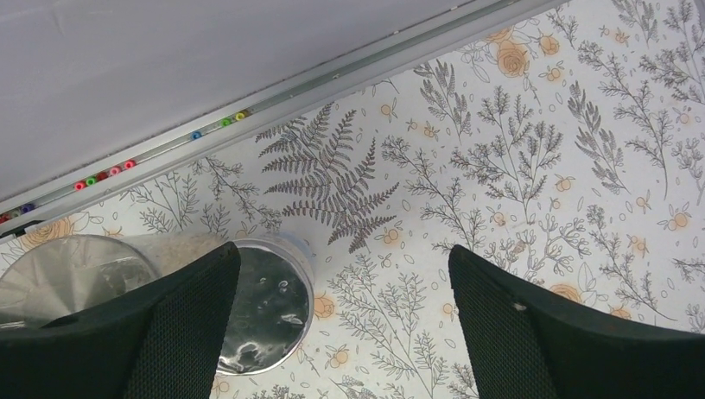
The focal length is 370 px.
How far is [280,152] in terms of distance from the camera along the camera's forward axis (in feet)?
1.010

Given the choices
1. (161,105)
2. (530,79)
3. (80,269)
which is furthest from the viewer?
(530,79)

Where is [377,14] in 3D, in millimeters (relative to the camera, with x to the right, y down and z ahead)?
(20, -150, 302)

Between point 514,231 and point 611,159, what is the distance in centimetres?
11.3

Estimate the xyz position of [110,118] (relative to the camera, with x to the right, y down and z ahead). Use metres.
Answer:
(-0.178, -0.059, 0.271)

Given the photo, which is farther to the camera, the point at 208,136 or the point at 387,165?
the point at 208,136

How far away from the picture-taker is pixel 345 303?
0.306 meters

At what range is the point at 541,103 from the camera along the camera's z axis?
12.98 inches

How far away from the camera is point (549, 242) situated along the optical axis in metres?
0.324

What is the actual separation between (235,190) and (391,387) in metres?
0.208

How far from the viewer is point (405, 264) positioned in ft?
1.024

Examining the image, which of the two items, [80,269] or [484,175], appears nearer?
[80,269]

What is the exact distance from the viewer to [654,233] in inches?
13.11

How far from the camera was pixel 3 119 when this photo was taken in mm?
216

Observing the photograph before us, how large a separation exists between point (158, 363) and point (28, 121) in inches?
9.03

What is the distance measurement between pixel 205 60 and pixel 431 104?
0.598ft

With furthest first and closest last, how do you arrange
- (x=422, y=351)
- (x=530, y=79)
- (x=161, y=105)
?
(x=530, y=79)
(x=422, y=351)
(x=161, y=105)

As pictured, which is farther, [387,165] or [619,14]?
[619,14]

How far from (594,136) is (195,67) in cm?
33.7

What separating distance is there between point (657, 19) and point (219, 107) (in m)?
0.415

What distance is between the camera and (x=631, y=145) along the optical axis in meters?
0.335

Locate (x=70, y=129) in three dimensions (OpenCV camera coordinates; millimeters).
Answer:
(-200, -50, 260)

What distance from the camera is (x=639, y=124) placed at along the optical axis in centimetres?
33.7
